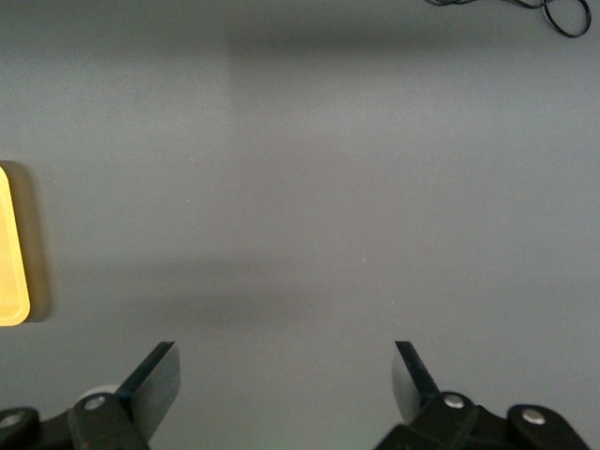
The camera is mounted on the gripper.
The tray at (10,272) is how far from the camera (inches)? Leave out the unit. 23.0
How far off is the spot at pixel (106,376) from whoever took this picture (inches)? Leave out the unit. 24.6
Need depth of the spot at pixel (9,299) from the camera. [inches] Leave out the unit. 23.4
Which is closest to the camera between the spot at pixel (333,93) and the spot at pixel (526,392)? spot at pixel (333,93)
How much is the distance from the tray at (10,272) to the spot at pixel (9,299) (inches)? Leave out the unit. 1.9
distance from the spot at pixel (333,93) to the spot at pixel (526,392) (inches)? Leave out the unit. 23.9
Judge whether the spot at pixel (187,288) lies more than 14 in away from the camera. Yes
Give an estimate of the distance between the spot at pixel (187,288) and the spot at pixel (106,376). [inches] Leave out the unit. 8.8
